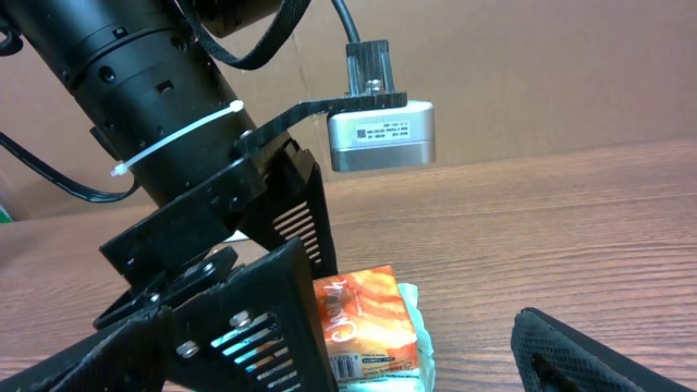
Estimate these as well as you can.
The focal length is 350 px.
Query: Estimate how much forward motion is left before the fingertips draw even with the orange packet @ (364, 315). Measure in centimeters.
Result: 6.5 centimeters
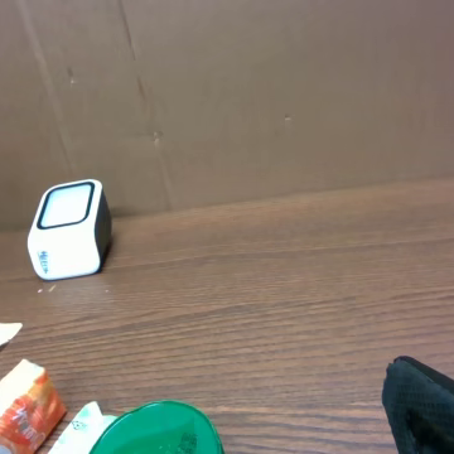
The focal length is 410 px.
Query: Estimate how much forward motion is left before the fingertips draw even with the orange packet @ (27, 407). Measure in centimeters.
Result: 13.7 centimeters
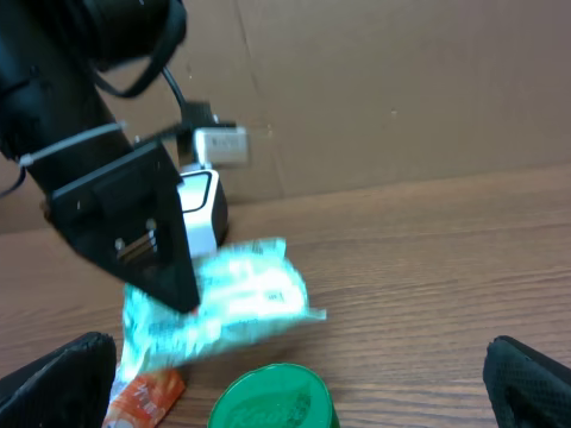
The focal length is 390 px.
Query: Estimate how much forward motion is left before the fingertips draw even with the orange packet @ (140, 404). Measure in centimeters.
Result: 12.6 centimeters
